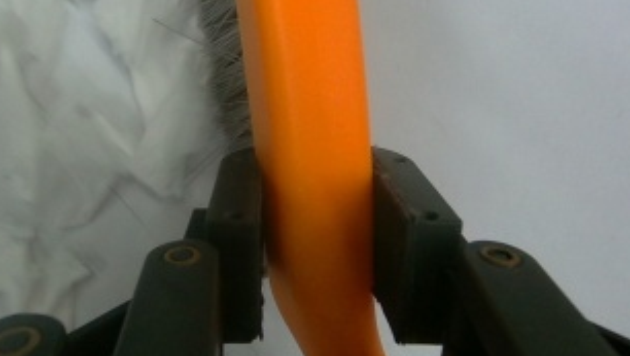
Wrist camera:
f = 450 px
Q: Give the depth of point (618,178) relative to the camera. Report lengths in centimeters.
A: Point (618,178) is at a depth of 19.2 centimeters.
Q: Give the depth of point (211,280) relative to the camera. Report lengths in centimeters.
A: Point (211,280) is at a depth of 6.5 centimeters.
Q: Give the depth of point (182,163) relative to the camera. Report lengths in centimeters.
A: Point (182,163) is at a depth of 15.7 centimeters.
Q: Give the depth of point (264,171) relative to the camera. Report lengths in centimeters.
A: Point (264,171) is at a depth of 9.4 centimeters.
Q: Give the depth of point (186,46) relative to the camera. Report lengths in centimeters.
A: Point (186,46) is at a depth of 15.7 centimeters.
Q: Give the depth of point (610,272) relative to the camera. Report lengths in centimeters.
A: Point (610,272) is at a depth of 19.2 centimeters.
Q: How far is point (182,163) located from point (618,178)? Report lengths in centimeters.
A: In the real scene, point (182,163) and point (618,178) are separated by 17.4 centimeters, point to point.
